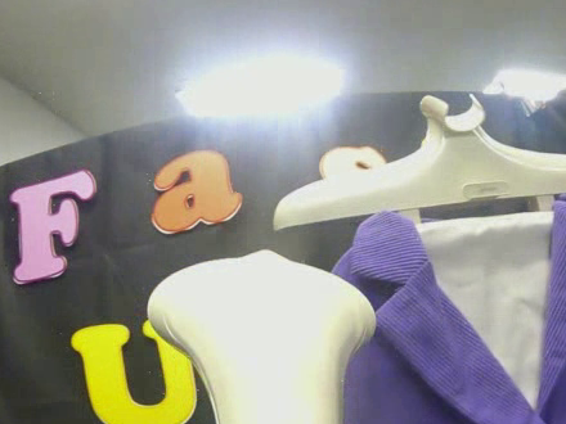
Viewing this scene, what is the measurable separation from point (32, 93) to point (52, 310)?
6.855ft

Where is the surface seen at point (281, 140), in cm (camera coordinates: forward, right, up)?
(105.1, -0.5, 20.9)

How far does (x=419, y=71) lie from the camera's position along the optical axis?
2782 mm

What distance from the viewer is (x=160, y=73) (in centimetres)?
249.3

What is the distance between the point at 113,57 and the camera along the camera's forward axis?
7.209 feet

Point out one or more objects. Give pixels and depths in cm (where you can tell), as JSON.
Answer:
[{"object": "pale hanger", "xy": [452, 181]}, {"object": "white shirt", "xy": [504, 292], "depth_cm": 30.8}]

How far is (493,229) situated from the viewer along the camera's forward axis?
32.7 centimetres

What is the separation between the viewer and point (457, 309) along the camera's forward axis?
29.9cm

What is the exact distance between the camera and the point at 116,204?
98.0 cm

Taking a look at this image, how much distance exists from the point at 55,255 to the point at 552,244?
96.8 centimetres

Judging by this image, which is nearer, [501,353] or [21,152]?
[501,353]

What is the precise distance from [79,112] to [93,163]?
197.1 centimetres

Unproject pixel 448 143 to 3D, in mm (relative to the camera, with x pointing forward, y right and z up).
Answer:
(372, 150, 81)

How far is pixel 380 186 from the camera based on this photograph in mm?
372

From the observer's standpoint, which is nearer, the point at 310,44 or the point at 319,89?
the point at 310,44

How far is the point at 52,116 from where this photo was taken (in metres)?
2.450

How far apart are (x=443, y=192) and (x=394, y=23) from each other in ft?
7.762

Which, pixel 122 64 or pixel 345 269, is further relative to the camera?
pixel 122 64
